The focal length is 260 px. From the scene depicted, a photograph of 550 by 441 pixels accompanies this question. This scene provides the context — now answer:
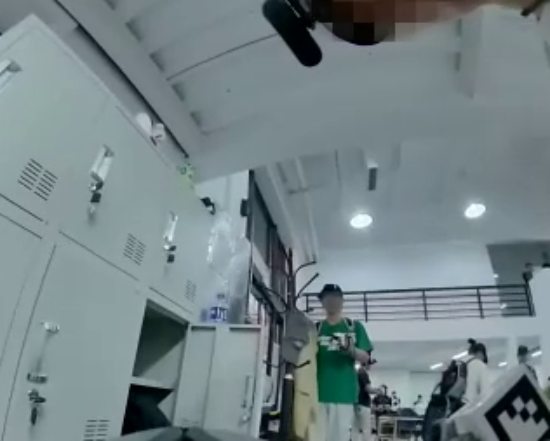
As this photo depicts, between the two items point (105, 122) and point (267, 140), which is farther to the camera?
point (267, 140)

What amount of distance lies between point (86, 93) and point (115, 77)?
1039mm

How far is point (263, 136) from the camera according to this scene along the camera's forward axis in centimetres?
186.5

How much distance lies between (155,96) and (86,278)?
4.894 ft

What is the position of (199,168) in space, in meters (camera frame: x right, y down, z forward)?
(-0.537, -0.405, 1.962)

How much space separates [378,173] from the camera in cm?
528.8

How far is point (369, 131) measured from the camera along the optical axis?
1.73 meters

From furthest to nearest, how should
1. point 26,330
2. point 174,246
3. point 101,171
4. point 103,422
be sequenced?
1. point 174,246
2. point 101,171
3. point 103,422
4. point 26,330

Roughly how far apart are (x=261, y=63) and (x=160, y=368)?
1768mm

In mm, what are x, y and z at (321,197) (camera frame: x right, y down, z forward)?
(942, -469, 5824)

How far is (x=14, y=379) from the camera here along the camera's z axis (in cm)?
21.2

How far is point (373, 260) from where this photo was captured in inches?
258.99

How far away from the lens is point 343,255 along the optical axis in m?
6.73

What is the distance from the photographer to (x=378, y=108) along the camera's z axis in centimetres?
179.9

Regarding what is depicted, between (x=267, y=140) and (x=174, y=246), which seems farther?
(x=267, y=140)

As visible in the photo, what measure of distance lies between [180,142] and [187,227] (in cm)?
116.3

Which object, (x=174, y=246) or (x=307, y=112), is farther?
(x=307, y=112)

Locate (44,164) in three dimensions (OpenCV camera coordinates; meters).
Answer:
(-0.409, -0.138, 0.381)

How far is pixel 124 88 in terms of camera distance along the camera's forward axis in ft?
4.54

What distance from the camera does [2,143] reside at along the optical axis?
30.2 cm

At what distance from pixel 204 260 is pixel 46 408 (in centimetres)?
73.5

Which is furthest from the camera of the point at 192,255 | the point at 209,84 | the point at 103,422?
the point at 209,84

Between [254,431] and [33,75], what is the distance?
1.01 meters
